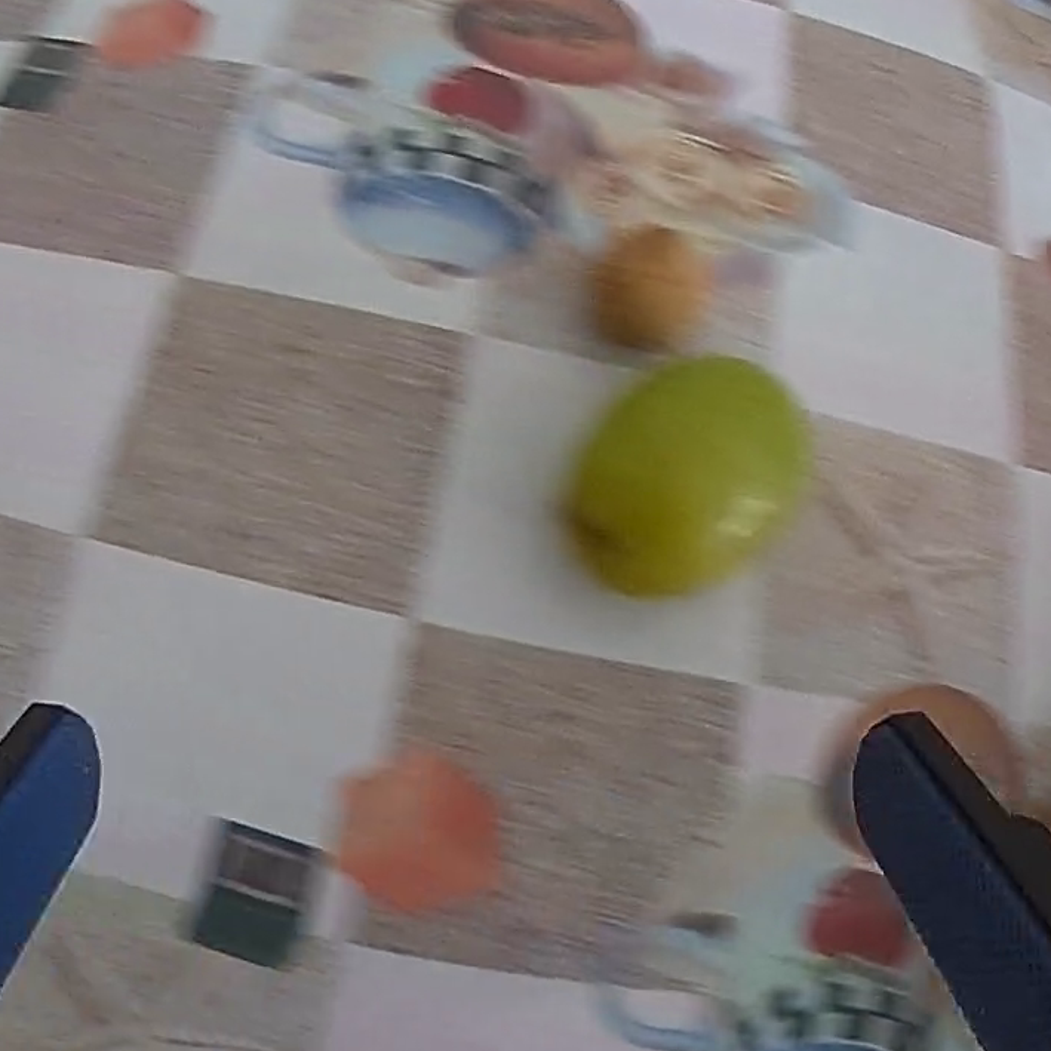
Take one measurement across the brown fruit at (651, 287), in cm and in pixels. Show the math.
Real size ≈ 2.4 cm
Endpoints: (592, 287), (710, 287)
Size in pixels = 710 - 592 = 118 px
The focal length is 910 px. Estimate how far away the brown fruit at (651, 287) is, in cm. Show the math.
Distance = focal length × real size / size in pixels = 910 × 2.4 / 118 = 18.5 cm
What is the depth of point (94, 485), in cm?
16.7
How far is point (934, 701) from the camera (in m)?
0.165
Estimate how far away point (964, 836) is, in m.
0.078
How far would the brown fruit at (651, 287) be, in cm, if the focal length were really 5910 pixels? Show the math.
Distance = focal length × real size / size in pixels = 5910 × 2.4 / 118 = 120.2 cm
